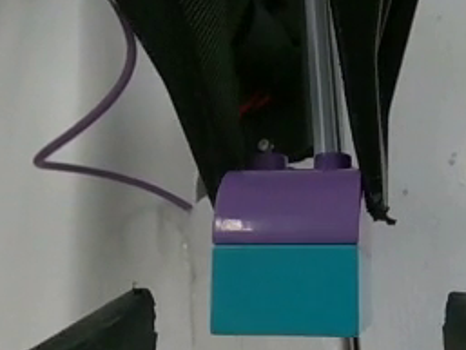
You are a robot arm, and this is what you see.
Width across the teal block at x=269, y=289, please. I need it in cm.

1.9 centimeters.

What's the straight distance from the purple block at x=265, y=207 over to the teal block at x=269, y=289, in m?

0.017 meters.

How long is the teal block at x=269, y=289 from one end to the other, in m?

0.032 meters.

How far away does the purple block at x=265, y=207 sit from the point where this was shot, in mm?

153 millimeters.

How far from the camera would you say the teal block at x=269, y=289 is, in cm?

15.0 centimeters.

